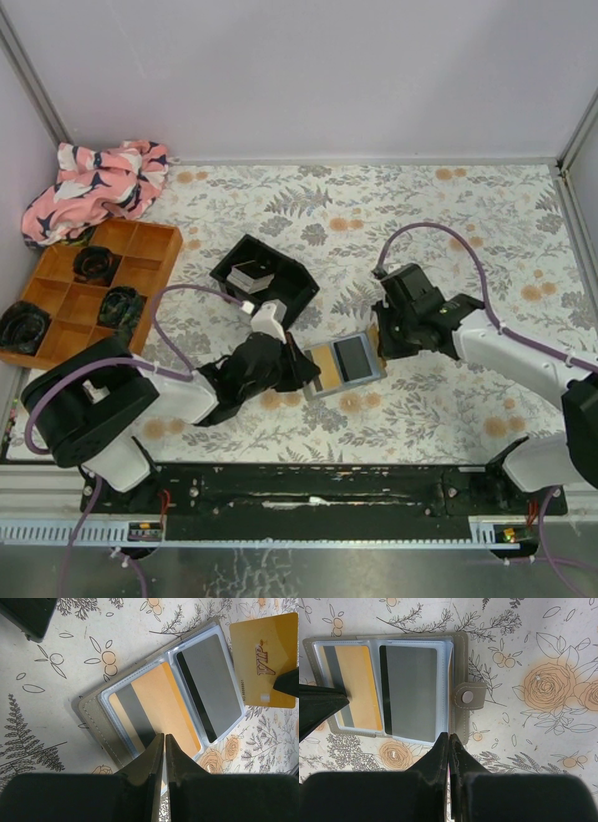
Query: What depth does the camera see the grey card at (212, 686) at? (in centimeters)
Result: 17.7 cm, roughly.
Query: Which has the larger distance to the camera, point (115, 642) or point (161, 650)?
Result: Point (161, 650) is more distant.
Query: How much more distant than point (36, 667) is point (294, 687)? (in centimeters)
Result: It's 4.9 cm deeper.
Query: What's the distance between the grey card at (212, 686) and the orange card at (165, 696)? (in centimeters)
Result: ~5.3 cm
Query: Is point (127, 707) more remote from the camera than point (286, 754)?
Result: No.
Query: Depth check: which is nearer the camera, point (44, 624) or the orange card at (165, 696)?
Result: Point (44, 624) is the nearer one.
